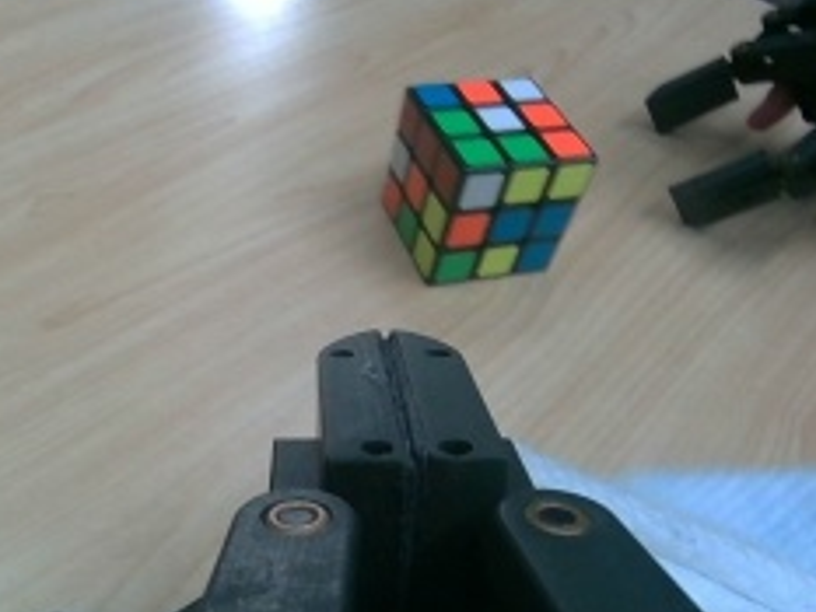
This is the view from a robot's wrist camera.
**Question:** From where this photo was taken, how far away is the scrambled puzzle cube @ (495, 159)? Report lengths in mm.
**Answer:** Estimated at 267 mm.

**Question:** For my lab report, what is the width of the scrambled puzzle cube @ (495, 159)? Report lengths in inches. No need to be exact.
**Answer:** It measures about 3 in.

